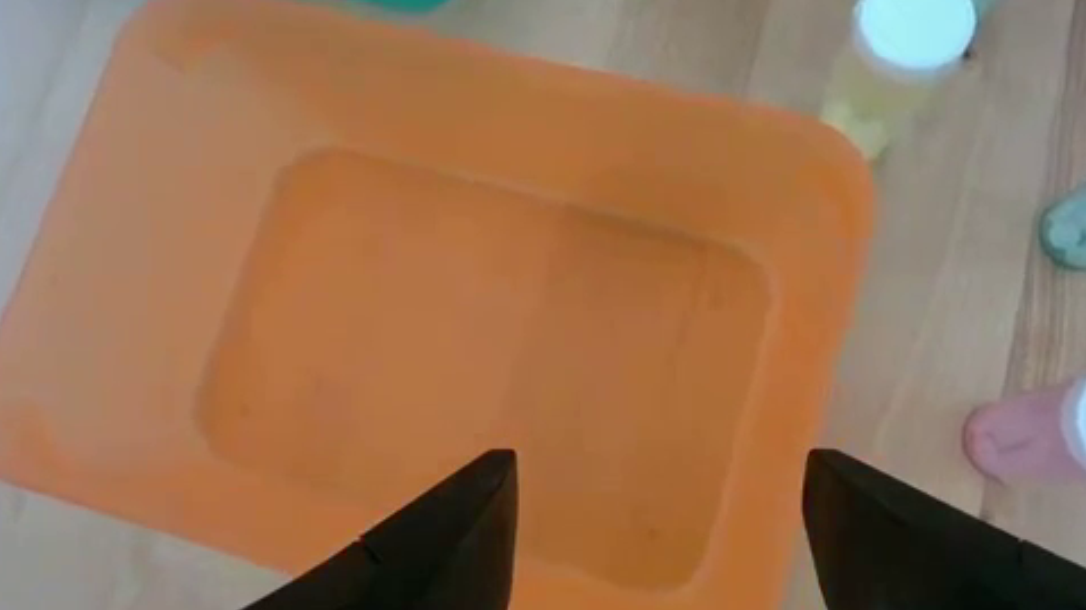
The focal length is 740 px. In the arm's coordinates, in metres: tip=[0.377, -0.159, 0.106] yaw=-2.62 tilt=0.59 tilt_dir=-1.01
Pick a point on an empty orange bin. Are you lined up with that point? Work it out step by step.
Empty orange bin: at (425, 336)
Going straight down, the gripper lands at: (635, 516)
Gap right in the image ≈ -0.065 m
Gap up in the image ≈ 0.056 m
Image right, in the arm's axes = (cos(yaw), sin(yaw)) = (cos(-2.62), sin(-2.62)) = (-0.867, -0.498)
Image up, in the arm's axes = (-sin(yaw), cos(yaw)) = (0.498, -0.867)
Move = gap right · image right + gap up · image up = -0.065 · (-0.867, -0.498) + 0.056 · (0.498, -0.867) = (0.084, -0.016) m
Goal = tip + move = (0.377, -0.159) + (0.084, -0.016) = (0.461, -0.175) m
Distance to move = √(0.084² + (-0.016)²) = 0.086 m
Lined up (within 0.02 m)? 0.086 ≥ 0.02, so no
